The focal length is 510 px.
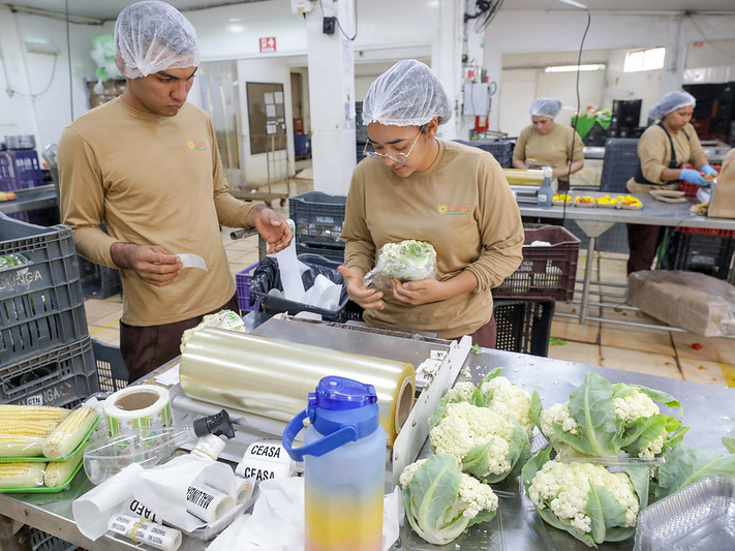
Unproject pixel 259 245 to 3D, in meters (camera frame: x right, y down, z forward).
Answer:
(-0.61, -0.17, 2.88)

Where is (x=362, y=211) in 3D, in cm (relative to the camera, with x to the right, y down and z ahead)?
(-2, -26, 204)

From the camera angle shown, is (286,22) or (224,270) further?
(286,22)

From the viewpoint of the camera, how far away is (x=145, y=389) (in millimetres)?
1235

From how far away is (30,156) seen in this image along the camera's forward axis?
4.76m

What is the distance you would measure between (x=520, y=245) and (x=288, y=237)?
3.09 feet

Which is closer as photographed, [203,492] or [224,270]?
[203,492]

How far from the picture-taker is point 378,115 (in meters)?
1.76

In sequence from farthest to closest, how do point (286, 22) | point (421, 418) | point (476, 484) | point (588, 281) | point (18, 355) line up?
point (286, 22) > point (588, 281) > point (18, 355) > point (421, 418) > point (476, 484)

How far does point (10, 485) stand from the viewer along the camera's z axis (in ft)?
3.55

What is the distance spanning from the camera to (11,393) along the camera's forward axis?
5.06ft

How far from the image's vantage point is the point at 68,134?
1802mm

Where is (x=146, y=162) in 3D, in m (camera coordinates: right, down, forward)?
(-0.83, -0.42, 1.89)

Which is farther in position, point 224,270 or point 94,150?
point 224,270

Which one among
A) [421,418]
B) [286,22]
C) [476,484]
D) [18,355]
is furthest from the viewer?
[286,22]

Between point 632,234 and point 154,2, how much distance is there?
426cm

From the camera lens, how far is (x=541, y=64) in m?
12.3

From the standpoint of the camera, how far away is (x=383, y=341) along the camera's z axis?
1.56 m

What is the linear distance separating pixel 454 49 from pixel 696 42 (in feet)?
16.0

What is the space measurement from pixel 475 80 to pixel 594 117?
11.2ft

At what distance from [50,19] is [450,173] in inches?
381

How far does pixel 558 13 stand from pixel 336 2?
6.66 m

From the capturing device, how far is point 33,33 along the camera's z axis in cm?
836
